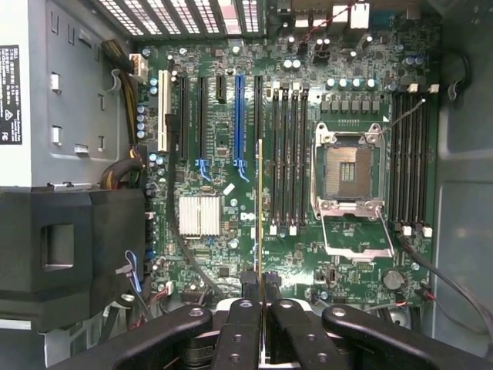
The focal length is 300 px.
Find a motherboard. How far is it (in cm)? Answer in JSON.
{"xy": [306, 146], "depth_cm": 32.4}
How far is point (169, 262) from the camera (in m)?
0.34
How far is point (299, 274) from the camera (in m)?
0.33
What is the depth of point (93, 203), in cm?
22.9
